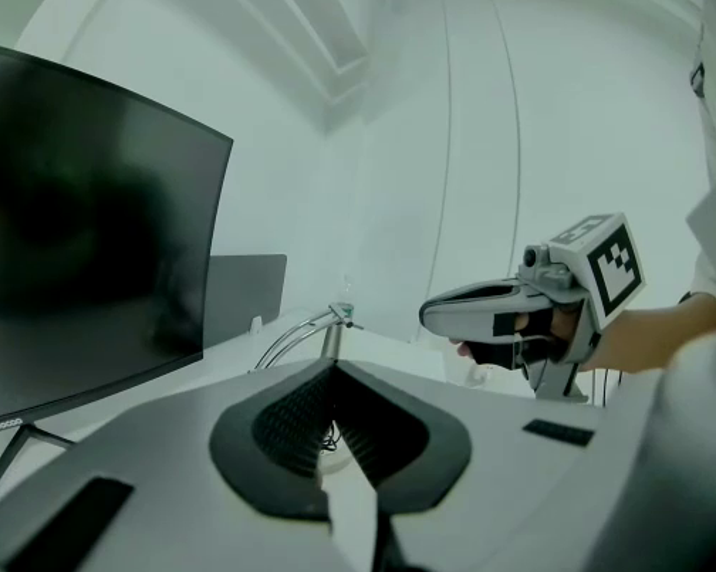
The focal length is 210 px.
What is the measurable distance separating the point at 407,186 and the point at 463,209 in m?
0.245

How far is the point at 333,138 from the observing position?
80.4 cm

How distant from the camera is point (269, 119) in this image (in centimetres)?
49.0

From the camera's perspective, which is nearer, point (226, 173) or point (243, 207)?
point (226, 173)

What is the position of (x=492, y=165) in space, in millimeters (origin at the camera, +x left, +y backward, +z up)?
(-546, -709, 459)

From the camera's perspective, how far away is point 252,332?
613 mm

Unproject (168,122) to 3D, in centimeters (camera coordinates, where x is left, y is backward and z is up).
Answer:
(20.4, -13.9, 17.5)

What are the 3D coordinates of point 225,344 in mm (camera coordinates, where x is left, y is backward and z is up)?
(360, -522, -170)

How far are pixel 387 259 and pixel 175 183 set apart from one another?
785mm

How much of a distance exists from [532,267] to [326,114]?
3.152ft

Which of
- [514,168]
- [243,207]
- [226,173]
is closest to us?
[226,173]

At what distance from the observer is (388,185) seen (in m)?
0.837

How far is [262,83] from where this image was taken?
1.350ft

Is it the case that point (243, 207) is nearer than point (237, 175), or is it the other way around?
point (237, 175)

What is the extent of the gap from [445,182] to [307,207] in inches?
22.40

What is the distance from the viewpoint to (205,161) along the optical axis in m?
0.207

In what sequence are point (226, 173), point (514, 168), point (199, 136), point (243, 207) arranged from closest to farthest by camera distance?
point (199, 136) → point (226, 173) → point (243, 207) → point (514, 168)

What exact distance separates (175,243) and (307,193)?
0.657 metres

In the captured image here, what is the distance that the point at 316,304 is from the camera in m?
0.981

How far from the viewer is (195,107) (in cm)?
28.6

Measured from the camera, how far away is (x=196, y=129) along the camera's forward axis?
6.88 inches

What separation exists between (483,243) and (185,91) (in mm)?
1016

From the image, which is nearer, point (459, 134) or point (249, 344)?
point (249, 344)
